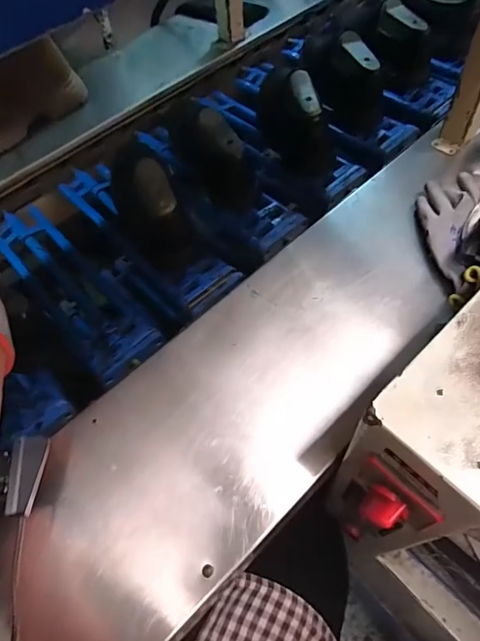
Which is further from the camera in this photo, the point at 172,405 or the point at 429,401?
the point at 172,405

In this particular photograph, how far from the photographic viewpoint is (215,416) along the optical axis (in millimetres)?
444

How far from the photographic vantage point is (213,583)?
1.210 ft

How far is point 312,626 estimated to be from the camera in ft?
1.508

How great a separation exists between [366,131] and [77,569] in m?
0.743

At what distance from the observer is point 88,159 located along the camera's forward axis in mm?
759

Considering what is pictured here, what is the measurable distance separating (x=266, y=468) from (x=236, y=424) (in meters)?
0.054

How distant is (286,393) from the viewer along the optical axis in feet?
1.466

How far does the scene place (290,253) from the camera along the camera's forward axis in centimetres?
55.2

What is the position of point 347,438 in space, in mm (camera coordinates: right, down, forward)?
(108, 118, 413)

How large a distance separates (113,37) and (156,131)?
57.9cm

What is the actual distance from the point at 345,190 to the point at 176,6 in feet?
2.132

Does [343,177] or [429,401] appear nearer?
[429,401]

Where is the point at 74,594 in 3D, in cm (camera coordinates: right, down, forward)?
(-14.9, 24.6, 36.9)

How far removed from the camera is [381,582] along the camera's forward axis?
71.6 centimetres

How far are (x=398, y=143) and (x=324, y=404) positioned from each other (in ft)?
1.597

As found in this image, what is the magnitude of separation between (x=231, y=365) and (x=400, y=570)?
36.1 centimetres

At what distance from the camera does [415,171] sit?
0.606 m

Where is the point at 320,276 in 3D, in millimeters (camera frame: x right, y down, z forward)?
(104, -57, 532)

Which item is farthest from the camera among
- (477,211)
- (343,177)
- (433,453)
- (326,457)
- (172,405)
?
(343,177)

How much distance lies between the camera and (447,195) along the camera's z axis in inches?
20.93

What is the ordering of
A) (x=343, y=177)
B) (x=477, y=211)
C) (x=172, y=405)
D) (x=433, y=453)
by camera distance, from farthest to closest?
(x=343, y=177) → (x=477, y=211) → (x=172, y=405) → (x=433, y=453)

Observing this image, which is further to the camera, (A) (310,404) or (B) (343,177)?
(B) (343,177)
